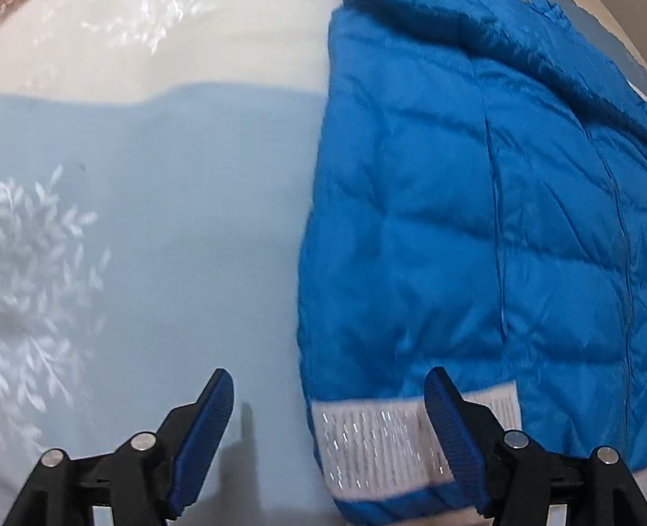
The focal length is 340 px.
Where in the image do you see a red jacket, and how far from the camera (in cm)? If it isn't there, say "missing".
missing
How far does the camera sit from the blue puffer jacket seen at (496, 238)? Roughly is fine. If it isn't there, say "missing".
Approximately 16 cm.
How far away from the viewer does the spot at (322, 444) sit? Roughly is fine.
About 11 cm.
